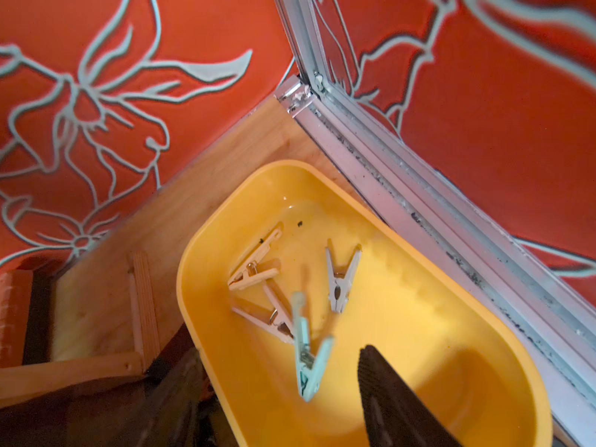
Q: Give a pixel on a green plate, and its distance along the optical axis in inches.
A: not in the image
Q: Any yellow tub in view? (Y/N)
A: Y
